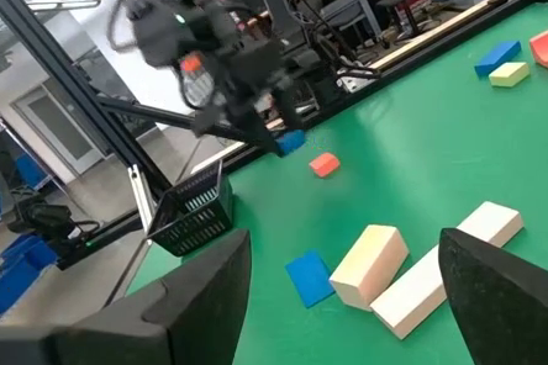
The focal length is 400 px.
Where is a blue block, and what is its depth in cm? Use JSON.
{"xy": [307, 270], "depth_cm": 34.2}
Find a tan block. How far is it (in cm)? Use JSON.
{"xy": [362, 276], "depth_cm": 28.5}
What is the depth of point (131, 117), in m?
0.685
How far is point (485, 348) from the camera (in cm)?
8.2
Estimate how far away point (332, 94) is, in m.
0.683
